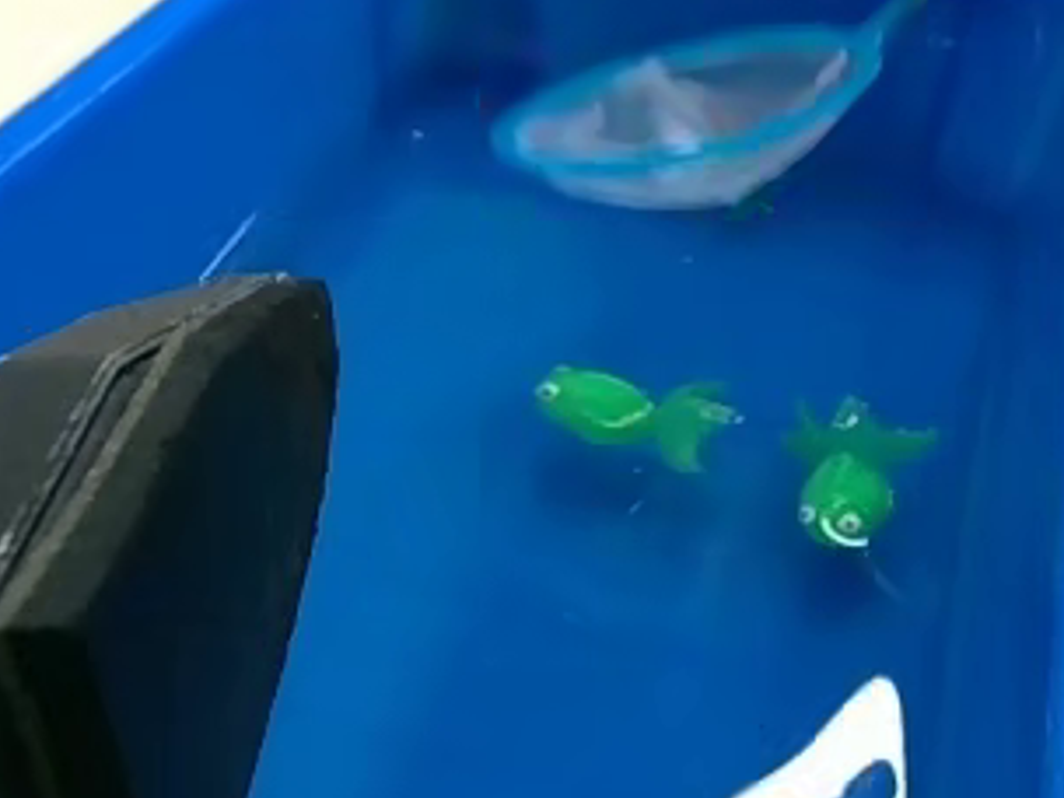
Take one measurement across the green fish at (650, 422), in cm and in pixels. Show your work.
Actual size ~ 3.4 cm
Endpoints: (541, 407), (714, 431)
Apparent size = sqrt((714 - 541)**2 + (431 - 407)**2) = 175 px
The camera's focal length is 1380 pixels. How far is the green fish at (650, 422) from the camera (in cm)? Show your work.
Depth = focal length * actual size / apparent size = 1380 * 3.4 / 175 = 26.8 cm
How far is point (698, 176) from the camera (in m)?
0.335
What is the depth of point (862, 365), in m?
0.292
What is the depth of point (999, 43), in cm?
32.2
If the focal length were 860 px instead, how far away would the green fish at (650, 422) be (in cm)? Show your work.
Depth = focal length * actual size / apparent size = 860 * 3.4 / 175 = 16.7 cm
